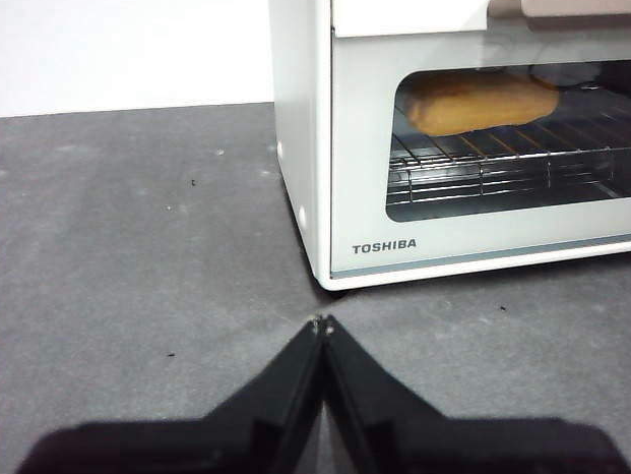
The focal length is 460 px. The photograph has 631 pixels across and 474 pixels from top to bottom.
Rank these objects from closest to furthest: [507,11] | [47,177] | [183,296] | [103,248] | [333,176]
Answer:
[507,11] < [333,176] < [183,296] < [103,248] < [47,177]

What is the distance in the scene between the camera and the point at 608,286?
1.066 ft

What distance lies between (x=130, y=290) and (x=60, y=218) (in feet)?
0.470

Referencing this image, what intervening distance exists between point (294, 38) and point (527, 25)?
127mm

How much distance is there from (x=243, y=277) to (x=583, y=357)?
0.742ft

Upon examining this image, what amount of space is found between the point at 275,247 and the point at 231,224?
0.187ft

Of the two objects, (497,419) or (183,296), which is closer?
(497,419)

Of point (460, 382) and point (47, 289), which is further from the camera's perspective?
point (47, 289)

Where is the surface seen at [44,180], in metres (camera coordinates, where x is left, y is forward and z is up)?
(0.283, 0.489, 0.059)

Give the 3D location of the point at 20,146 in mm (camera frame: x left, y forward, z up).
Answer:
(360, 573, 110)

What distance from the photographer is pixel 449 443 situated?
0.173ft

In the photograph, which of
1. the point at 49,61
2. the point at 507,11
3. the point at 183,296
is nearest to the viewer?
the point at 507,11

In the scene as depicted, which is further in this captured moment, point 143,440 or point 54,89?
point 54,89

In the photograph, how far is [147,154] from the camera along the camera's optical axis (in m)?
0.546

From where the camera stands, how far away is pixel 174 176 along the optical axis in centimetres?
49.2

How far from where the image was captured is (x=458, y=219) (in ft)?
0.909

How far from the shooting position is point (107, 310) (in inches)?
12.26

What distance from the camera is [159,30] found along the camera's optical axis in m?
0.643

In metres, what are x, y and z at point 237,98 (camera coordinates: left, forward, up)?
(0.119, 0.708, 0.212)

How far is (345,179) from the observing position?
0.251 meters

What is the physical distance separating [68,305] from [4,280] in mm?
67

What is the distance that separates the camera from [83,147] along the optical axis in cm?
56.5

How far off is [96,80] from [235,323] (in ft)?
1.740
